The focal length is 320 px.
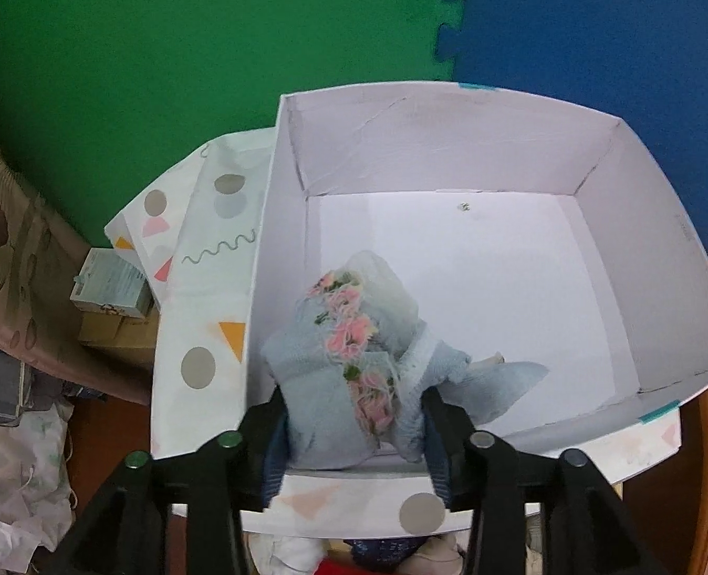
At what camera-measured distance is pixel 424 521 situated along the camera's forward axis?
6.73 inches

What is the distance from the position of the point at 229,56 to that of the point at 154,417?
364 millimetres

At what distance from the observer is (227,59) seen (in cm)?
27.1

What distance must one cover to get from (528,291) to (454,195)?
4.34 inches

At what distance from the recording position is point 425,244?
0.259 metres

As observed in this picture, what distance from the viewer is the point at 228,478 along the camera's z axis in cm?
6.2

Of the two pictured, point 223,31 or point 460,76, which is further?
point 460,76

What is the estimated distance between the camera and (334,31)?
255 millimetres

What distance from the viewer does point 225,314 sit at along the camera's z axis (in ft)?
0.791

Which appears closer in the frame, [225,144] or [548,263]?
[548,263]

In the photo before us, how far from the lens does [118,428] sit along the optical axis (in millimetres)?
613

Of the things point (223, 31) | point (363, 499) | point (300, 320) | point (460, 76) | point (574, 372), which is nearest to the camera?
point (300, 320)

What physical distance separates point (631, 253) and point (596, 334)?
83mm

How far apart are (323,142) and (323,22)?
161 millimetres

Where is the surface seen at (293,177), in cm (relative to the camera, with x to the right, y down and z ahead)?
(-4.5, -8.3, 23.0)

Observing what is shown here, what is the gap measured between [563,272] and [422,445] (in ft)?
0.762

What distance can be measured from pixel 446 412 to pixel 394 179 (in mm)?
222

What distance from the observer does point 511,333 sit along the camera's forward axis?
22.4 centimetres

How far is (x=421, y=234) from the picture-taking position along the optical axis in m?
0.263

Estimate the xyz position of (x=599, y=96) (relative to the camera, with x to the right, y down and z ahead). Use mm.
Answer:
(322, -252, 275)

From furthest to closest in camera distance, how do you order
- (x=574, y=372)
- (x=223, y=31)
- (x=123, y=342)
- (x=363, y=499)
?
(x=123, y=342) → (x=223, y=31) → (x=574, y=372) → (x=363, y=499)

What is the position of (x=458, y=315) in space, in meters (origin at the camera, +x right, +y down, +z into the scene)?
(0.079, 0.021, 0.233)

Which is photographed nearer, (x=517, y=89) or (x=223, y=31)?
(x=223, y=31)
